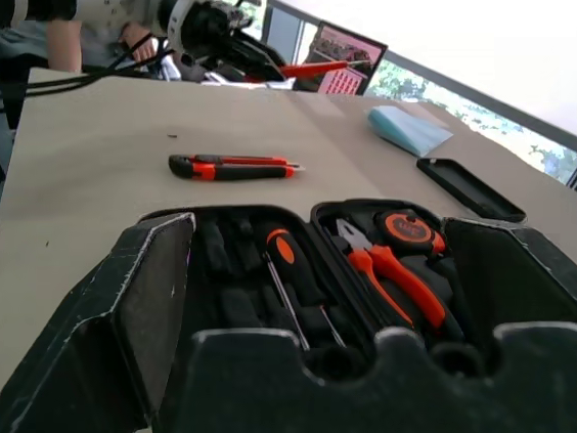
The photo places point [418, 273] at a depth of 33 cm.
Point [546, 66] is at a depth of 81 cm.
Taking depth into account, point [210, 23] and point [375, 228] are 25 cm apart.
In this photo, of point [134, 307] and point [210, 23], the more distant one is point [210, 23].
